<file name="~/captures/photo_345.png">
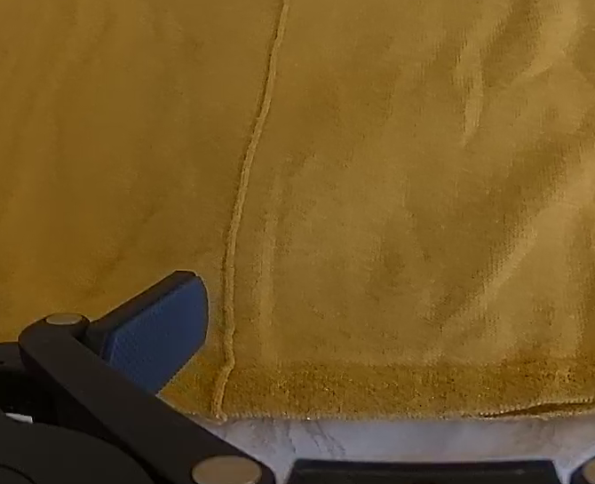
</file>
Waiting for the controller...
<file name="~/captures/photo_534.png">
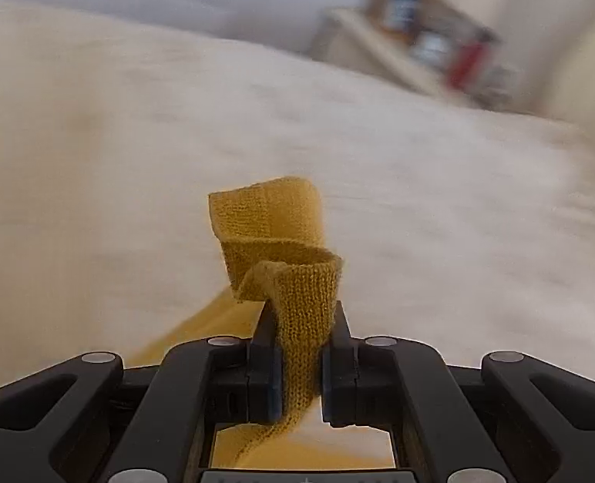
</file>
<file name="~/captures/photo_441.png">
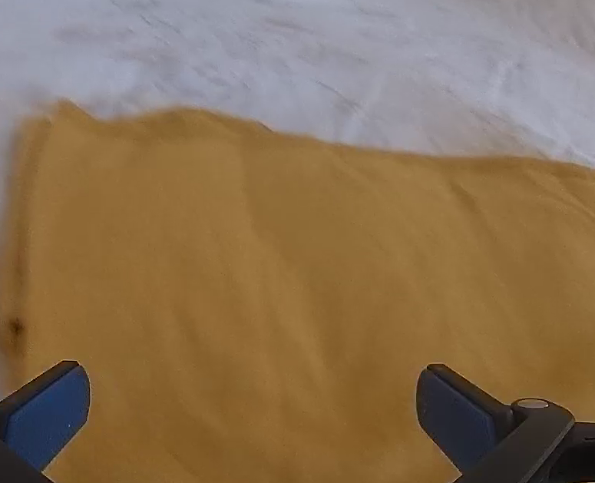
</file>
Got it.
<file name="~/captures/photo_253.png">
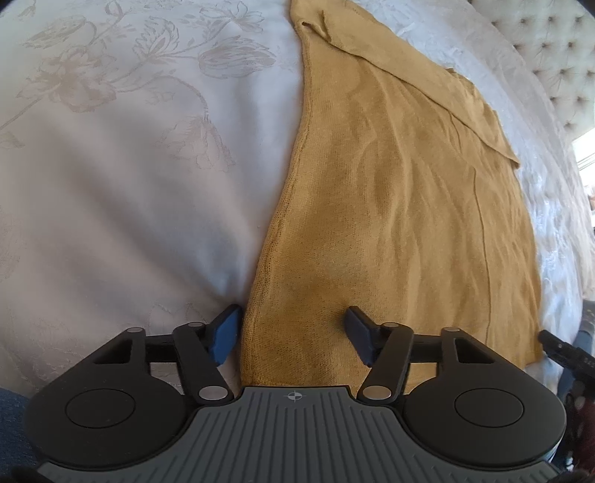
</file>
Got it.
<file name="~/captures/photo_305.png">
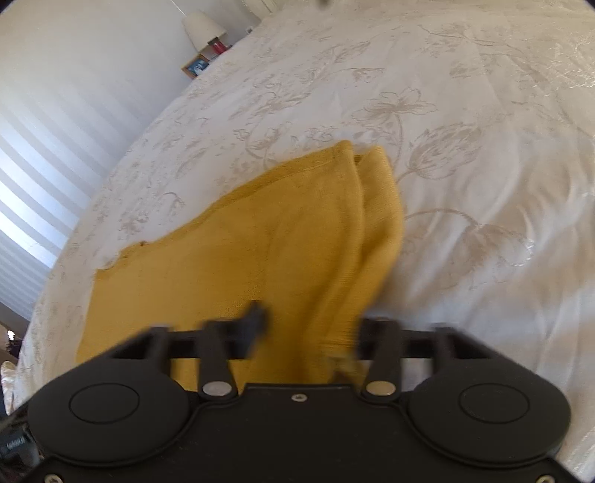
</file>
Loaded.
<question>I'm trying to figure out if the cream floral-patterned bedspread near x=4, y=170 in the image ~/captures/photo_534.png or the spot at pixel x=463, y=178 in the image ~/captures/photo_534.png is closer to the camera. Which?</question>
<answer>The cream floral-patterned bedspread near x=4, y=170 in the image ~/captures/photo_534.png</answer>
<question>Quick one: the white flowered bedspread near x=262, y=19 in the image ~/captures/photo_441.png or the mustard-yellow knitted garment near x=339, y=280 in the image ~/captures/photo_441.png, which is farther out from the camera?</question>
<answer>The white flowered bedspread</answer>
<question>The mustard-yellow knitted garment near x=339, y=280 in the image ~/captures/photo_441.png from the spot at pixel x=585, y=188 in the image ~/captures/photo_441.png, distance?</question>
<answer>22.3 cm</answer>
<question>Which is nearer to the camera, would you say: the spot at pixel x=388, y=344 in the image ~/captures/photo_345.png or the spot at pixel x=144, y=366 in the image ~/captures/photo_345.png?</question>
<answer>The spot at pixel x=144, y=366 in the image ~/captures/photo_345.png</answer>
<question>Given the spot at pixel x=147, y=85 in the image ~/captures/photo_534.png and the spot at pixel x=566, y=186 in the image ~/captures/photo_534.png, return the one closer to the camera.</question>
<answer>The spot at pixel x=147, y=85 in the image ~/captures/photo_534.png</answer>
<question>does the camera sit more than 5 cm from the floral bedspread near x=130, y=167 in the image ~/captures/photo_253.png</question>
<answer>Yes</answer>
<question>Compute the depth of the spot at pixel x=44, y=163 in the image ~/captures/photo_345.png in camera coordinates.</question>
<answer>27.6 cm</answer>
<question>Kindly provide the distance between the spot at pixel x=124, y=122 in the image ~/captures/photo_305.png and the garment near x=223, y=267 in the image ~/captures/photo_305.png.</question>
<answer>145.7 cm</answer>
